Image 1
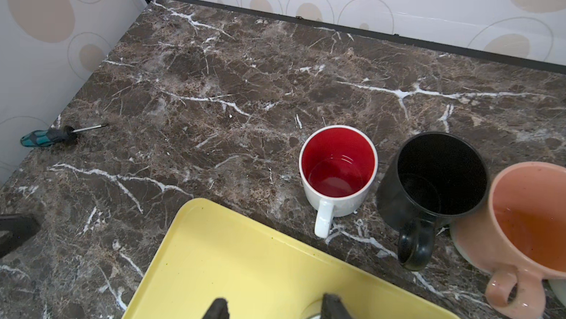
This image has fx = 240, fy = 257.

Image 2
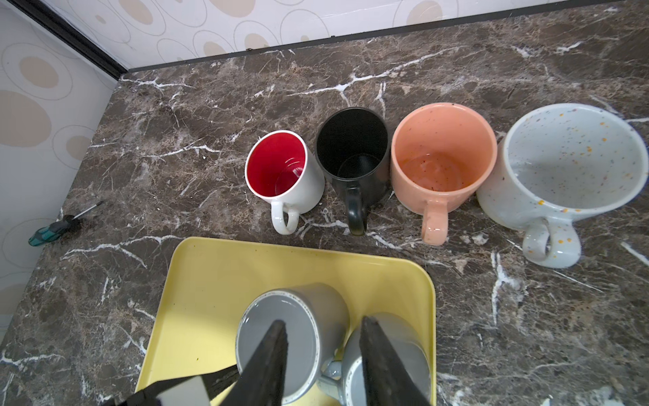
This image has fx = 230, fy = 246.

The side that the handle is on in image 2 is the right.
